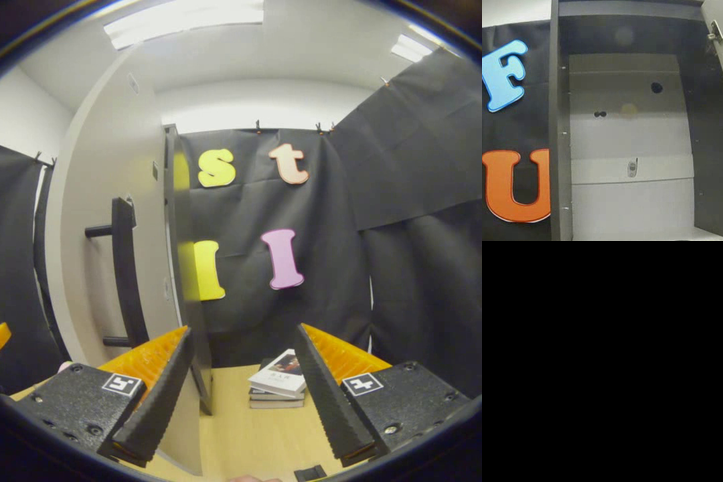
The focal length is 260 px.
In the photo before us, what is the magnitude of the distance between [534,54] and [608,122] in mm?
545

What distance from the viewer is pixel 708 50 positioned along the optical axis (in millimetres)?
546

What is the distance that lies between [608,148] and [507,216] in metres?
0.443

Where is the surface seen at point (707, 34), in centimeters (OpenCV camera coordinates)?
(25.2, -23.9, 53.7)

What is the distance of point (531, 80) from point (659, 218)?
728mm

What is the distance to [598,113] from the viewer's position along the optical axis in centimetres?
69.9

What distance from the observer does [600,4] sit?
518mm

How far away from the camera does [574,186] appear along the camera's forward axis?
2.104 ft

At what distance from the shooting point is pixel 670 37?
0.639 m

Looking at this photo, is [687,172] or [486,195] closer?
[687,172]

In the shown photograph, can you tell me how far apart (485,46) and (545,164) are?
0.674m

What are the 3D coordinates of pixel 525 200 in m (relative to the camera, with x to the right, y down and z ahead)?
(-0.253, 0.299, 0.763)

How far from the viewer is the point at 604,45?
27.03 inches

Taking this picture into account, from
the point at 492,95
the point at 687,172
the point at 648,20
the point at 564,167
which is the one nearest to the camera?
the point at 564,167

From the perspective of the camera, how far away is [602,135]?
68.2cm

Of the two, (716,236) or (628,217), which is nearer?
(716,236)

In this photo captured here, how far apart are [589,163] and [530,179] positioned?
10.30 inches

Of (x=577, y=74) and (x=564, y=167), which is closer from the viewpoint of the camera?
(x=564, y=167)

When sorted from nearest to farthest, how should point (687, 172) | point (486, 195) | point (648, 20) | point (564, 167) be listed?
1. point (564, 167)
2. point (648, 20)
3. point (687, 172)
4. point (486, 195)

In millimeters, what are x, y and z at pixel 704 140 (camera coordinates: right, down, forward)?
(262, 54, 605)

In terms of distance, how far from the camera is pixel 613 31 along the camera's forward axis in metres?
0.601

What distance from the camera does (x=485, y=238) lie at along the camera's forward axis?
0.728m

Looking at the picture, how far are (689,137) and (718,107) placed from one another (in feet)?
0.609
